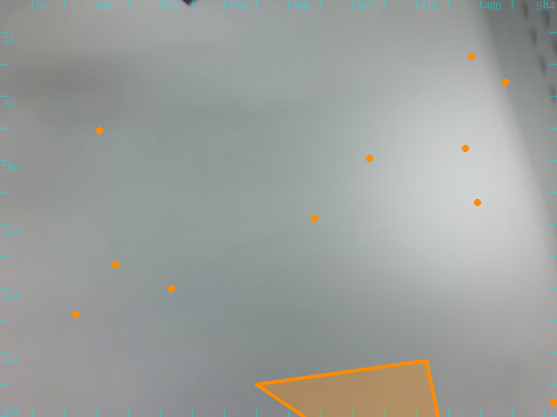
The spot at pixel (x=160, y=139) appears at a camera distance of 265 mm.
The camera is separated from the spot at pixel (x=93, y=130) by 265 mm.
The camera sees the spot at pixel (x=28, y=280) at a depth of 242 mm.
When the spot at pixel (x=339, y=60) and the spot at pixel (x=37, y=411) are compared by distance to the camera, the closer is the spot at pixel (x=37, y=411).
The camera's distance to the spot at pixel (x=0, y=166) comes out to 257 mm.
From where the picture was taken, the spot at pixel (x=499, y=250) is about 255 mm away.
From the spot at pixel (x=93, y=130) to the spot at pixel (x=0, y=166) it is 34 mm.
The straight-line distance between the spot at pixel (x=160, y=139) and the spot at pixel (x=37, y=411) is 100 mm.
